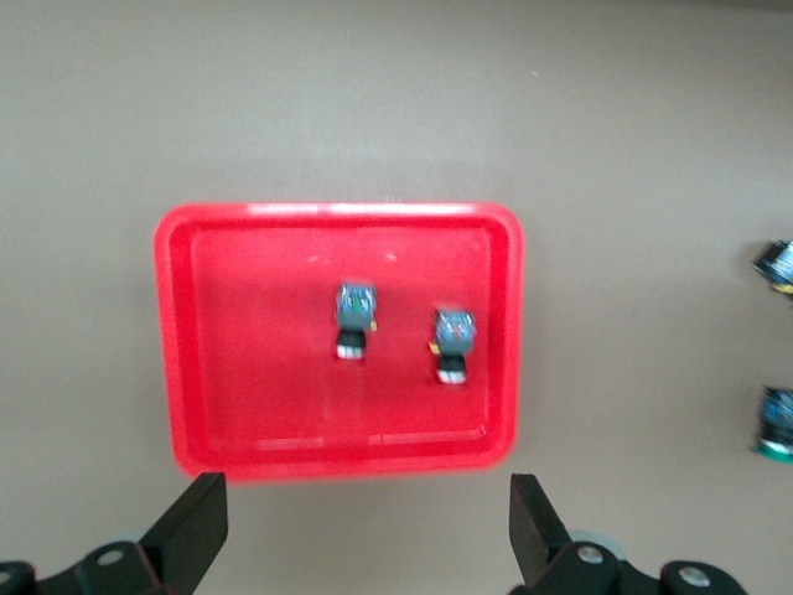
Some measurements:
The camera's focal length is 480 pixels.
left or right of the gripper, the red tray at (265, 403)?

Horizontally, the red tray at (265, 403) is offset from the gripper to the left.

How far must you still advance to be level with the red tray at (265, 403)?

Along where the gripper points, the separation between its tips and the red tray at (265, 403) is 31.0 cm.

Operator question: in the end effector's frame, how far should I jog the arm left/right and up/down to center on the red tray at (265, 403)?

The sideways and vertical offset from the gripper's axis to the red tray at (265, 403) is 12.5 cm to the left and 6.6 cm down.

